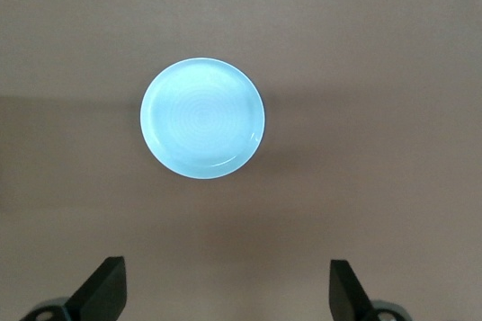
Where along the depth axis is the pale blue plate, counting from the camera? Tell me briefly.

The pale blue plate lies at roughly 54.0 cm from the camera.

Give me the width of the pale blue plate, please. Tell me briefly.

To fit around the pale blue plate, the fingers should spread 18.5 cm.

